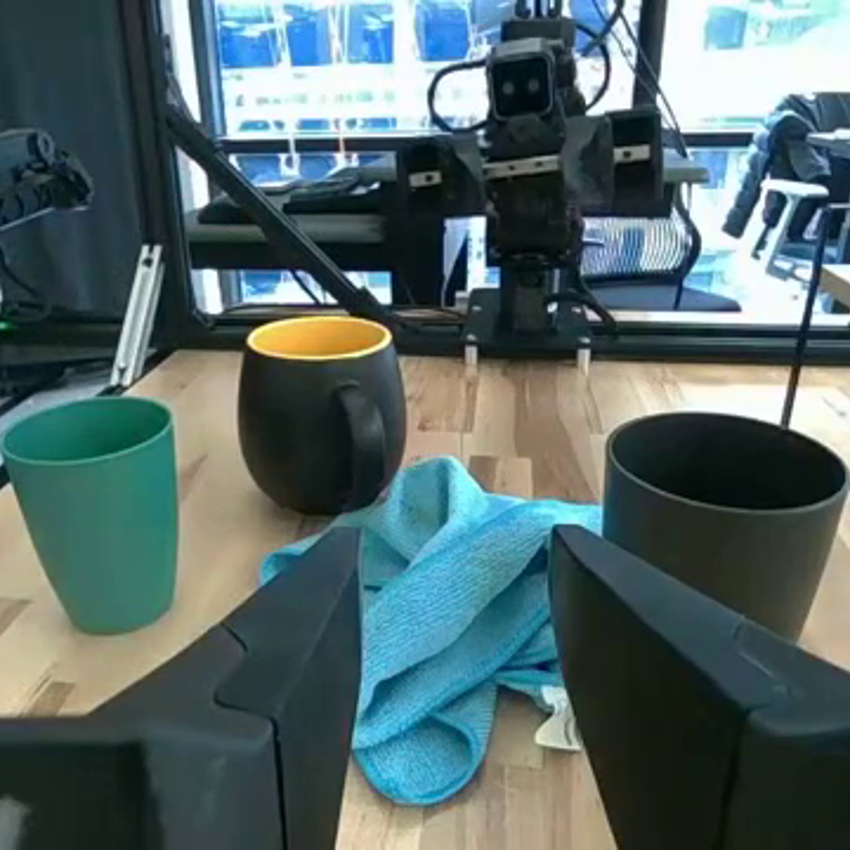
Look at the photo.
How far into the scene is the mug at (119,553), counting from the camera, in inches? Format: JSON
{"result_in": 13.9}
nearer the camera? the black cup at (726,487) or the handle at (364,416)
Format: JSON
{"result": "black cup"}
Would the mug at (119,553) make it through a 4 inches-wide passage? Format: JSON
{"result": true}
